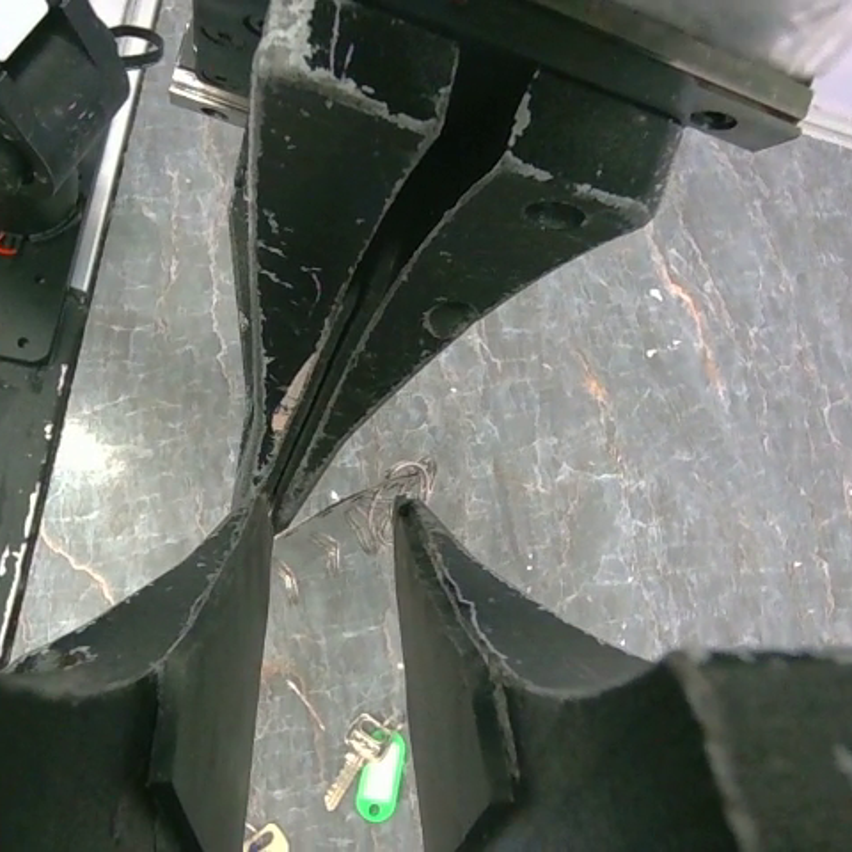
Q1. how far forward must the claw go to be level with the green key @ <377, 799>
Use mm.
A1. Roughly 26 millimeters

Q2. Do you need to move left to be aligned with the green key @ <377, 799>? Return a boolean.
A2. False

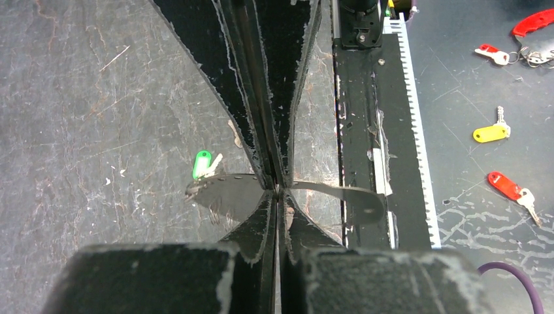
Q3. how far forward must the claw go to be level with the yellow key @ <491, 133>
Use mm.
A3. Roughly 213 millimeters

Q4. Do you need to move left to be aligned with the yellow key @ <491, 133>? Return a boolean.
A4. False

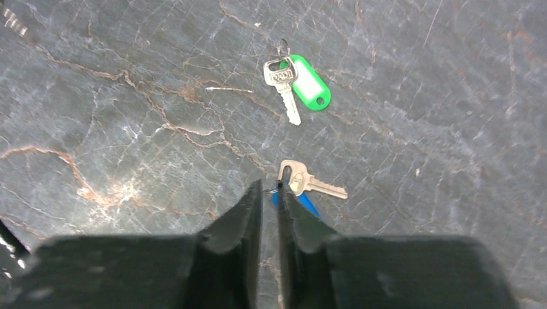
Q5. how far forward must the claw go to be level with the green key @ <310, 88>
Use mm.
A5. Roughly 89 millimeters

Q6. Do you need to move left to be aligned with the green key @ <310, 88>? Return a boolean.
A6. False

